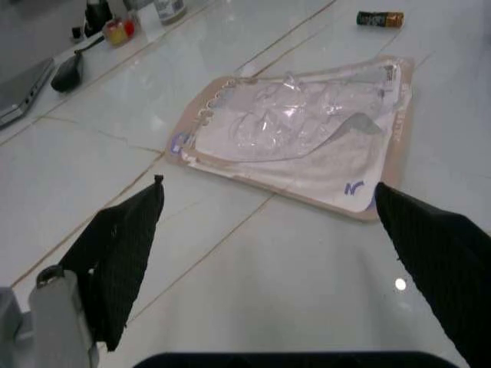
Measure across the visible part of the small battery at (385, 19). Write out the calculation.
Physical size ≈ 4.3 cm
Opposite edges: (356, 19), (403, 20)
Apparent size = √((403 - 356)² + (20 - 19)²) = 47 px
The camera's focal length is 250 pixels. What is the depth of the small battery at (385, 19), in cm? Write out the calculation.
Distance from the camera = focal length · physical size / apparent size = 250 · 4.3 / 47 = 22.9 cm
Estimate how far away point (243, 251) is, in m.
0.16
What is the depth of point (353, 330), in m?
0.12
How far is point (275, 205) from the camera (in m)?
0.17
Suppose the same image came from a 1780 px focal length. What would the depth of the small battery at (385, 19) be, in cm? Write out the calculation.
Distance from the camera = focal length · physical size / apparent size = 1780 · 4.3 / 47 = 162.9 cm
